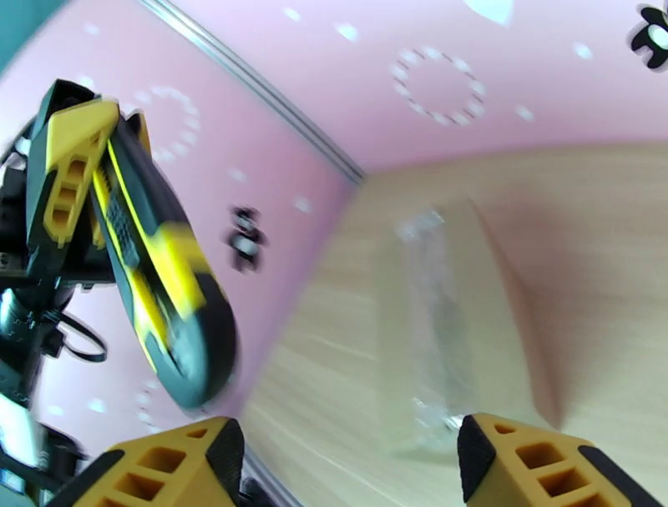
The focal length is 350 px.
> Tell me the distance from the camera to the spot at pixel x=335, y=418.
Seen from the camera, the spot at pixel x=335, y=418 lies at a depth of 51.7 centimeters.
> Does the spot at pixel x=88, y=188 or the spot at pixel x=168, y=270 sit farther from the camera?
Of the spot at pixel x=88, y=188 and the spot at pixel x=168, y=270, the one farther from the camera is the spot at pixel x=88, y=188.
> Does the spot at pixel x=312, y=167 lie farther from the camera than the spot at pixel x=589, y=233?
Yes
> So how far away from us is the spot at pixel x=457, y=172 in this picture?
The distance between the lens and the spot at pixel x=457, y=172 is 63.7 centimeters.
